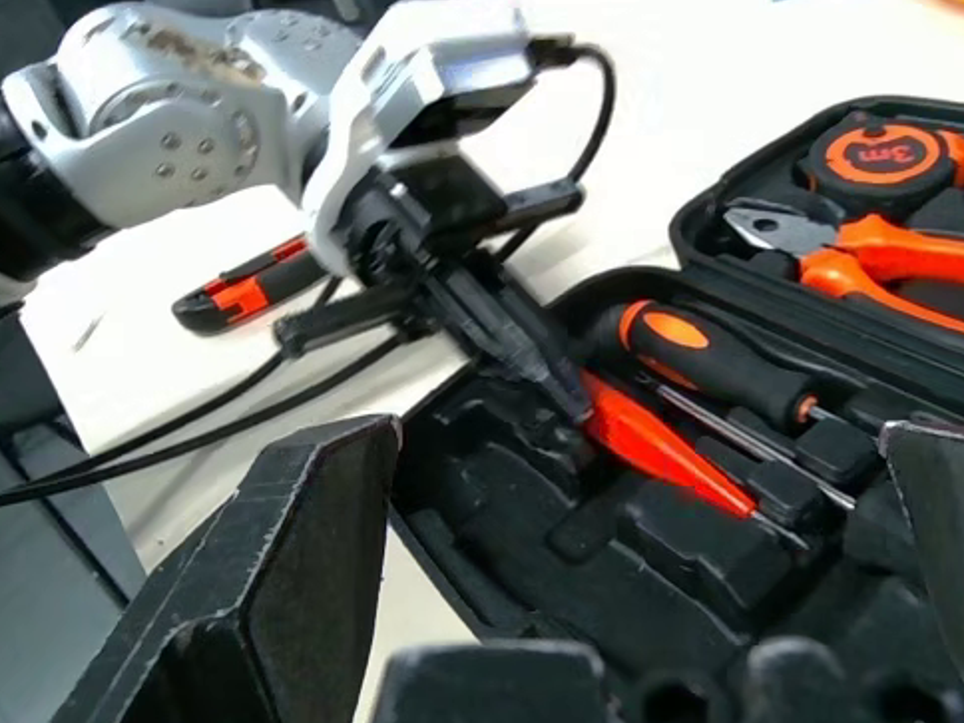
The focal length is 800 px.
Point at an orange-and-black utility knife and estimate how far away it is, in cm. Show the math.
Location: (277, 273)
Edge pixels: (238, 268), (260, 312)
Span in the image = √((260 - 238)² + (312 - 268)²) = 49 px
Real span ≈ 2.7 cm
Depth = focal length × real span / span in the image = 800 × 2.7 / 49 = 44.1 cm
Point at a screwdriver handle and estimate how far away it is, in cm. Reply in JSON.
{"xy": [690, 351], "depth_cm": 26.5}
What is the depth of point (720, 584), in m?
0.21
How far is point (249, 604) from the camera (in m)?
0.06
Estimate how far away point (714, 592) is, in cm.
21.0
